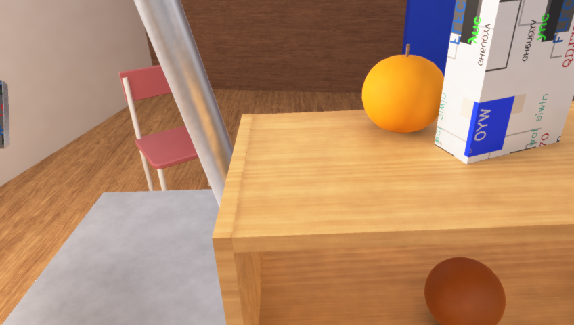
Which object has the greater depth, point (431, 229) or the ball at (464, 293)? Answer: It would be the ball at (464, 293).
What's the z-distance of point (399, 228) from the camera? Answer: The depth is 23.8 centimetres.
Work out how far the ball at (464, 293) is from point (480, 192). Answer: Somewhere around 10.7 centimetres.
